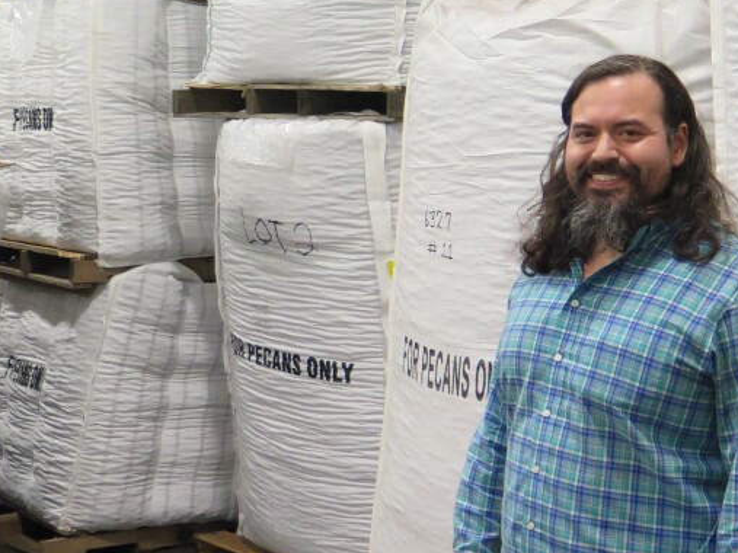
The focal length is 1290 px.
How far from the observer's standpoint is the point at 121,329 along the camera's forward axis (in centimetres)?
534

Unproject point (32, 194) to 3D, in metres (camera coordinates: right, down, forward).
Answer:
(-1.48, -0.36, 5.71)

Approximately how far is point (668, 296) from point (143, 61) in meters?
3.80

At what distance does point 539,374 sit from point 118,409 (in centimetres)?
352

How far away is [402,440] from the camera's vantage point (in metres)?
3.50

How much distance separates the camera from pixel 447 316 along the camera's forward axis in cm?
325

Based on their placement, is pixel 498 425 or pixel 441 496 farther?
pixel 441 496

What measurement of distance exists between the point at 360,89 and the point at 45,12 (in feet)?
6.03

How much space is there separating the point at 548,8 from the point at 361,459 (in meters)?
2.02

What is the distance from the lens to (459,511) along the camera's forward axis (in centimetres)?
234

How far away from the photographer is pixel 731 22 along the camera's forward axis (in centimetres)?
258

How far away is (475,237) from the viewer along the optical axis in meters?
3.20

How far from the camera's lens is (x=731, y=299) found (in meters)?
1.92

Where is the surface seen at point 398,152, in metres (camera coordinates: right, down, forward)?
(0.10, -0.43, 4.44)

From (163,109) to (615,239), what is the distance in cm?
369

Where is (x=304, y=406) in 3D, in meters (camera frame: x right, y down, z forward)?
(-0.23, 0.47, 4.66)

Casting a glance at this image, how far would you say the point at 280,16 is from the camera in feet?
15.0

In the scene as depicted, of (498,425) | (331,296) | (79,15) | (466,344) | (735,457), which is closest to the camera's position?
(735,457)

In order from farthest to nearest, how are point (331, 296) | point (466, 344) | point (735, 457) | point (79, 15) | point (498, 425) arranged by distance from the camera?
1. point (79, 15)
2. point (331, 296)
3. point (466, 344)
4. point (498, 425)
5. point (735, 457)

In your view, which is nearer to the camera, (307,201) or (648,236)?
(648,236)

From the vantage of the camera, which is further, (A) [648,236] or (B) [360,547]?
(B) [360,547]

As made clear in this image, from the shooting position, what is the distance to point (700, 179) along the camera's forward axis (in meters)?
2.07

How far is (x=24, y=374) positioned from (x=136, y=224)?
3.34 feet
